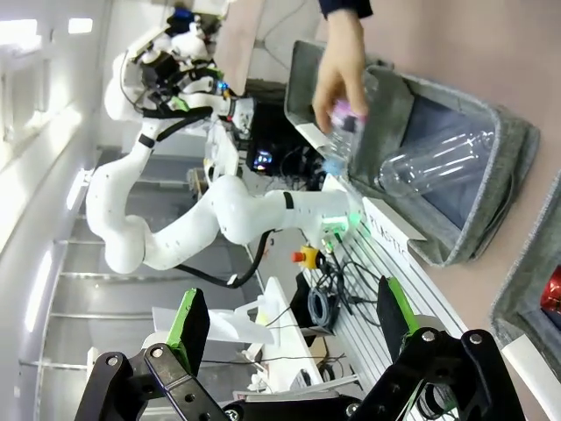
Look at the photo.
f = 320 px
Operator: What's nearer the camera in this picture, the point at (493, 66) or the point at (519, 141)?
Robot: The point at (519, 141).
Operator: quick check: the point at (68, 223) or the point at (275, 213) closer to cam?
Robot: The point at (275, 213).
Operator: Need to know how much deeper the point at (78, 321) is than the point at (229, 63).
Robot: ~0.89 meters.
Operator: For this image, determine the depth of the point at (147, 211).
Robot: ~4.53 meters.
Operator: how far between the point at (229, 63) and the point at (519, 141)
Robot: ~2.08 meters.
